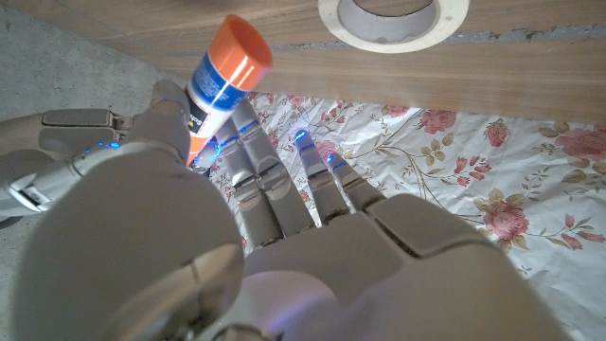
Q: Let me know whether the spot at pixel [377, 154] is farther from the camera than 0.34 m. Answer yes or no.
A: yes
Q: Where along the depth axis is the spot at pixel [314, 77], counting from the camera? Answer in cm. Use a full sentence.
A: The spot at pixel [314, 77] sits 43 cm from the camera.
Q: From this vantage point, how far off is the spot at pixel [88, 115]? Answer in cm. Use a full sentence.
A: From the lens, the spot at pixel [88, 115] is about 20 cm away.
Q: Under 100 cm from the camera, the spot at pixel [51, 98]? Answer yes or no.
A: yes
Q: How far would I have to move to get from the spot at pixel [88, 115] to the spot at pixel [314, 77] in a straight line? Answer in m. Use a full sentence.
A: Taking depth into account, the spot at pixel [88, 115] and the spot at pixel [314, 77] are 0.35 m apart.
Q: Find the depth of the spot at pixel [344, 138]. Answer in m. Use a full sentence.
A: The range from the camera to the spot at pixel [344, 138] is 0.56 m.
